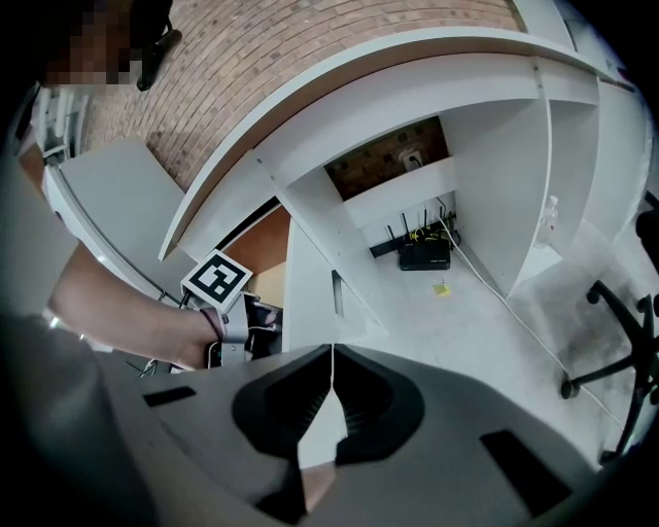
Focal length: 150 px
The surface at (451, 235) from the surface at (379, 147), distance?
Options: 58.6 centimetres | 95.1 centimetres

58.6 centimetres

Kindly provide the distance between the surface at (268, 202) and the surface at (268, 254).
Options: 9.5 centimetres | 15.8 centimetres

15.8 centimetres

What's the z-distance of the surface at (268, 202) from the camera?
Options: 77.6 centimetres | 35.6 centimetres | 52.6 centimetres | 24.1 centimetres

24.1 centimetres

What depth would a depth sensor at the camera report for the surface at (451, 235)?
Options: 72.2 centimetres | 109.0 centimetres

72.2 centimetres

